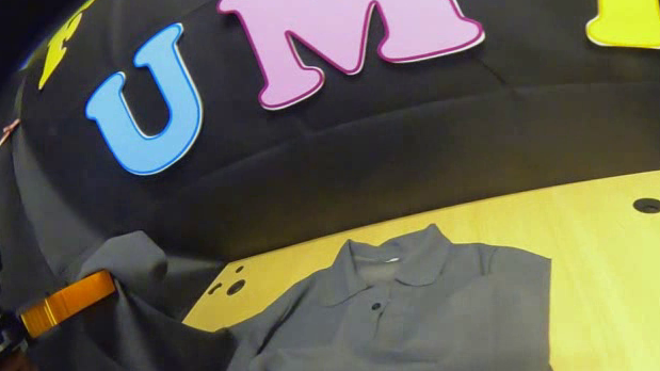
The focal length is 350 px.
Prompt: Please determine how far apart the dark grey collared shirt at (x=412, y=339) and point (x=467, y=100) are. Tell me briefly.
Response: Roughly 40.1 cm in a straight line.

Prompt: Please determine how far apart point (x=657, y=278) and point (x=254, y=116) are. Tell me briefly.
Response: Roughly 65.2 cm in a straight line.

Prompt: Please determine how far apart point (x=621, y=168) and point (x=627, y=36) are. Tell me briefly.
Response: Roughly 30.0 cm in a straight line.

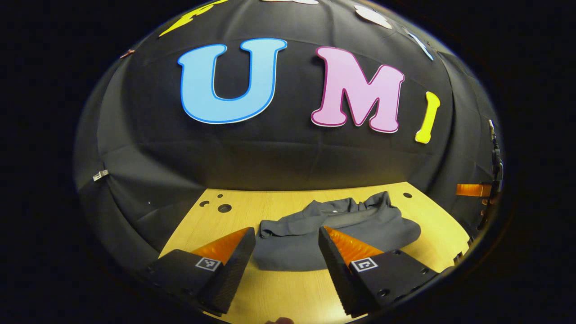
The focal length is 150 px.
Prompt: Please determine how far apart point (x=188, y=77) and the garment at (x=372, y=227) are. Tell me briefly.
Response: Roughly 78.9 cm in a straight line.

Prompt: Please determine how far apart point (x=262, y=159) and point (x=173, y=130) are. Tell me briefly.
Response: Roughly 34.3 cm in a straight line.

Prompt: Please determine how far apart point (x=234, y=111) and point (x=335, y=227) are. Tell me briefly.
Response: Roughly 49.0 cm in a straight line.

